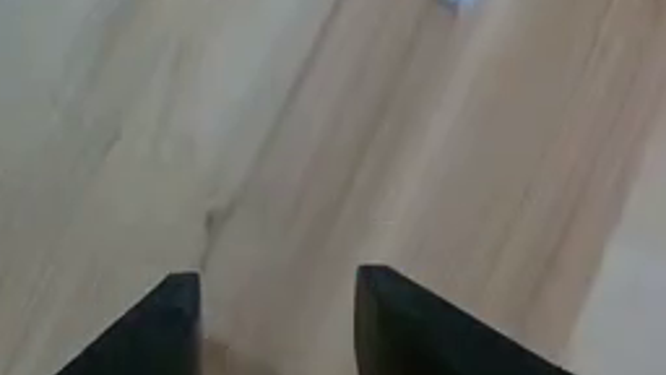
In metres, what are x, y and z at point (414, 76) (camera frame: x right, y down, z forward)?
(0.018, -0.026, 0.202)

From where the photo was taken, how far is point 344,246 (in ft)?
0.63

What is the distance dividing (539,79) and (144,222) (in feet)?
0.32

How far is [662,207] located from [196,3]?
11.5cm

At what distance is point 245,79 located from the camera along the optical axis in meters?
0.20

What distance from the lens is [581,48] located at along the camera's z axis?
0.20 m

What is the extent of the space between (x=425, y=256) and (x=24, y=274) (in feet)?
0.30

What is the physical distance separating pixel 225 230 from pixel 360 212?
1.21 inches

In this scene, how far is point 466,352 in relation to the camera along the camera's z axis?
83 mm

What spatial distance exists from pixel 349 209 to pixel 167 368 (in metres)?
0.12

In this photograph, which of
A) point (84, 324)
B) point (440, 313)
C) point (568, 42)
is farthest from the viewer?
point (568, 42)

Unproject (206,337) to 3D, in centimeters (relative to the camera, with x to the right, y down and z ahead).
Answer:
(-2.8, 3.3, 18.5)

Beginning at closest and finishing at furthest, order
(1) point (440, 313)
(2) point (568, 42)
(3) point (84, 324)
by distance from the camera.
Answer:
(1) point (440, 313)
(3) point (84, 324)
(2) point (568, 42)

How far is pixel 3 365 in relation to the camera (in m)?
0.18

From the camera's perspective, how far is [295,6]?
20.6cm

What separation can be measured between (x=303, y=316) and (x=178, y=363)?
108 mm

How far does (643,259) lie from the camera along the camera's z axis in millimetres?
192

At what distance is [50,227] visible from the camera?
0.19m

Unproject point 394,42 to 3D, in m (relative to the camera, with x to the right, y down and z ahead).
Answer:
(0.014, -0.034, 0.204)

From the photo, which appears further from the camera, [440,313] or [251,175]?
[251,175]

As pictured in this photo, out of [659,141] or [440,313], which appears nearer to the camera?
[440,313]

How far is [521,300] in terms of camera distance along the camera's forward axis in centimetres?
18.9
